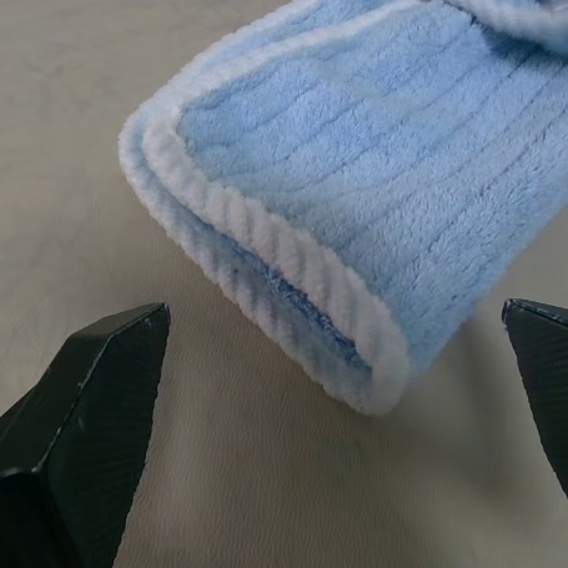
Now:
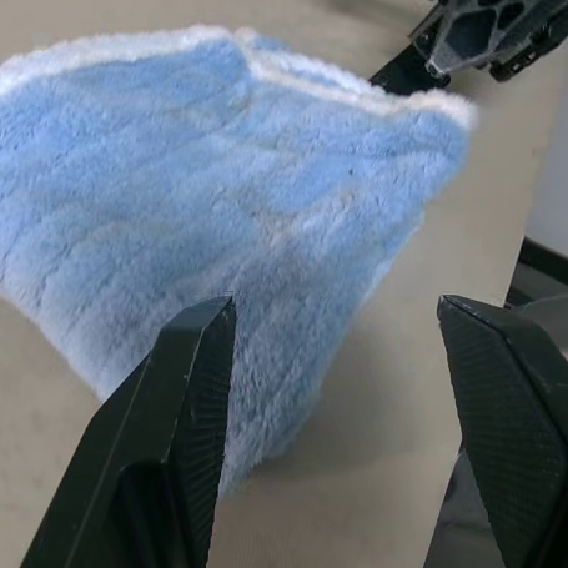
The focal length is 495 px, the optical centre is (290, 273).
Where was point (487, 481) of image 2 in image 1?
on the gripper
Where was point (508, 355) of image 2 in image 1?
on the gripper
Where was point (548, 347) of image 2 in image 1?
on the gripper
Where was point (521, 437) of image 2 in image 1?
on the gripper
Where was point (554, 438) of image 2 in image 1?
on the gripper
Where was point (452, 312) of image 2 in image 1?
on the gripper
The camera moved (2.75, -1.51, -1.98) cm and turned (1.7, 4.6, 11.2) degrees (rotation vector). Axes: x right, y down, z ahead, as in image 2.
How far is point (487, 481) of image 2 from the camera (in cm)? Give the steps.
Same point in image 1: it moves with the camera, so can't triangulate
Estimated depth ≈ 8.0 cm
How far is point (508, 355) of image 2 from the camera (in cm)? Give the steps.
Same point in image 1: it moves with the camera, so can't triangulate
Estimated depth ≈ 7.4 cm
